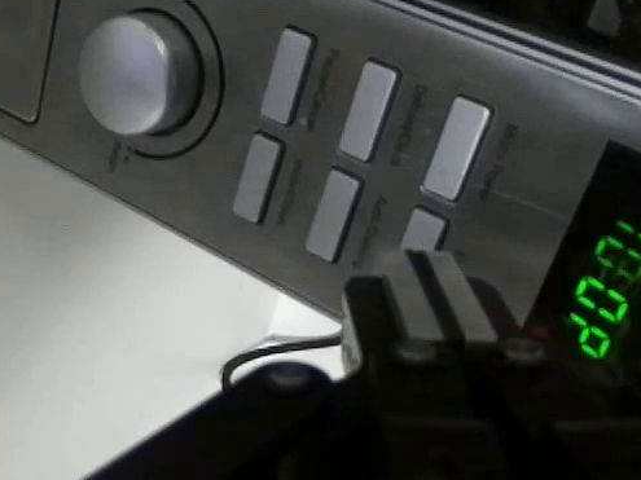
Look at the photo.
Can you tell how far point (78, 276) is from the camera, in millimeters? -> ~456 millimeters.
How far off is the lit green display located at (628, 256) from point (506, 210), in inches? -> ~1.1 inches.
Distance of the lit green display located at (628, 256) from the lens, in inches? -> ~8.1 inches.
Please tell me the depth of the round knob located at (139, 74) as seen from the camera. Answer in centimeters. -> ~24.2 centimeters.
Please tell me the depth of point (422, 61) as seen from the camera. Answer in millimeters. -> ~216 millimeters.
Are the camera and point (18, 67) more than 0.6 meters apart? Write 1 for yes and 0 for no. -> 0
